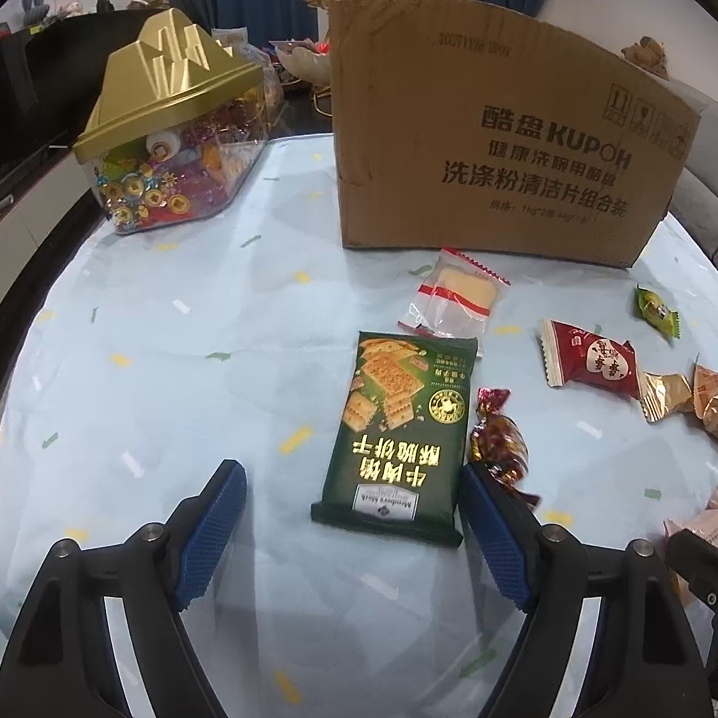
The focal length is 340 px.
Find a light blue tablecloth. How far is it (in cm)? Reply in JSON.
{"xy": [162, 359], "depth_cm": 15.2}
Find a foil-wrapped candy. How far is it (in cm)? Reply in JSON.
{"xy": [499, 442], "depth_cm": 11.4}
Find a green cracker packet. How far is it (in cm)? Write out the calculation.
Location: (400, 431)
Edges: (338, 432), (466, 443)
Size in pixels = √((466 - 338)² + (443 - 432)²) = 128 px
Real size ≈ 4.5 cm
Distance from the camera = focal length × real size / size in pixels = 340 × 4.5 / 128 = 12.0 cm
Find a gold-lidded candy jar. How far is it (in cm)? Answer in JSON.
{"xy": [173, 144], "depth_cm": 17.0}
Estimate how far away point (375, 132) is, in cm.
12.7
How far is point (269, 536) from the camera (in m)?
0.110
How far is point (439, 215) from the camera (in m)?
0.168
